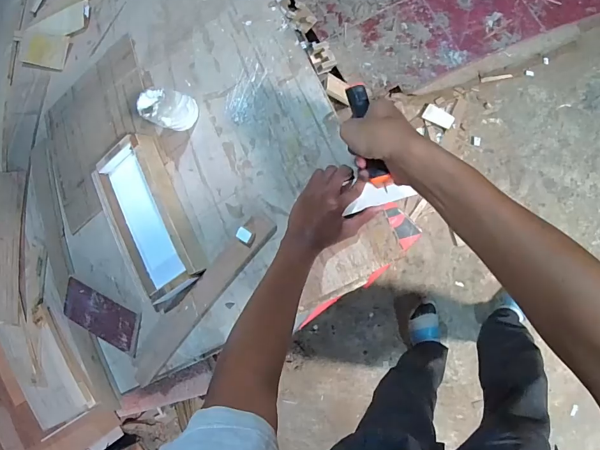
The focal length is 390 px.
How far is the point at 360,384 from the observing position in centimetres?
134.4

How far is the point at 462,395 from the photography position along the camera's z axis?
48.21 inches

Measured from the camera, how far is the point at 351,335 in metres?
1.356

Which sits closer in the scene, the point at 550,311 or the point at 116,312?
the point at 550,311

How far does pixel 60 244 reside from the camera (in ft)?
2.489

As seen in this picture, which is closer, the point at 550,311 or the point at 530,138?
the point at 550,311

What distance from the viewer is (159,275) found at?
0.685 meters

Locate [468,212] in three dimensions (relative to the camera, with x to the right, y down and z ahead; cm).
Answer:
(12.9, -1.2, 28.4)

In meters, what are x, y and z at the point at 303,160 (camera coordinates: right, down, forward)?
(0.004, -0.101, 0.614)

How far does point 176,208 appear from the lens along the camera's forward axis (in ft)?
2.090

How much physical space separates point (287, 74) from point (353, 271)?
0.340m

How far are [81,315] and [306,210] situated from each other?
0.539 meters

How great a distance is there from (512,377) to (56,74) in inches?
50.03

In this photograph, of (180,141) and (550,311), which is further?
(180,141)

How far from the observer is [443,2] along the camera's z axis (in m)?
1.066

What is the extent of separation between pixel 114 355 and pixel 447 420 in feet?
3.790

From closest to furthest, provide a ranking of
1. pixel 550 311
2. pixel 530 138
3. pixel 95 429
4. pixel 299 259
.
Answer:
pixel 550 311, pixel 299 259, pixel 530 138, pixel 95 429

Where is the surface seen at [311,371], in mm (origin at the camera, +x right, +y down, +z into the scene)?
(32, 543, 1397)

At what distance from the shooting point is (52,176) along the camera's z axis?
2.531ft

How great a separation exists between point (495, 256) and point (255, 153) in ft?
1.481

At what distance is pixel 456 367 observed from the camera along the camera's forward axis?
4.067 feet

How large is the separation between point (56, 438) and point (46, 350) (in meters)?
0.823

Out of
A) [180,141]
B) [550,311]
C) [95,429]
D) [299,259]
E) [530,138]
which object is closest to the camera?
[550,311]
